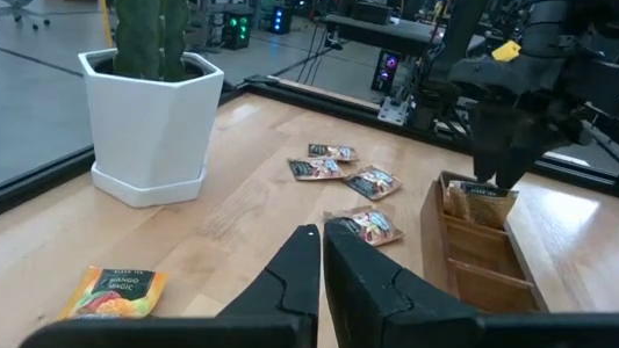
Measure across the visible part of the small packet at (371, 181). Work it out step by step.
Actual span ~ 5.7 cm
Edges: (357, 172), (390, 193)
Apparent span = sqrt((390 - 357)**2 + (193 - 172)**2) = 39 px
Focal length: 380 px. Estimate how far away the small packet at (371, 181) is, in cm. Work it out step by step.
Depth = focal length * actual span / apparent span = 380 * 5.7 / 39 = 55.5 cm
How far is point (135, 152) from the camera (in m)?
0.365
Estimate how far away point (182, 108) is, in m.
0.355
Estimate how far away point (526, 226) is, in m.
0.503
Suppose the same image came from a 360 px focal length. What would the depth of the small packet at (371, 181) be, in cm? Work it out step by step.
Depth = focal length * actual span / apparent span = 360 * 5.7 / 39 = 52.6 cm
